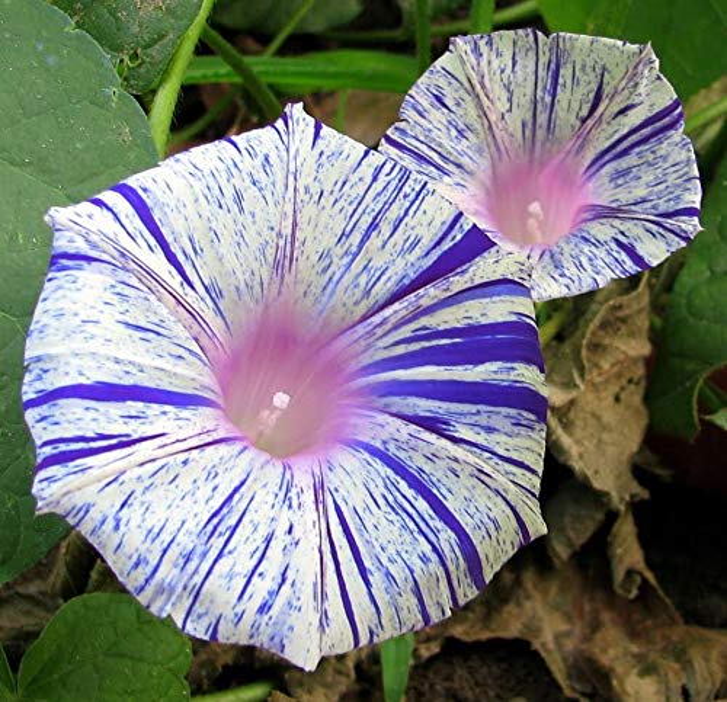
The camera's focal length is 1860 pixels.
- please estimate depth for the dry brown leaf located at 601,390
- 26.9 cm
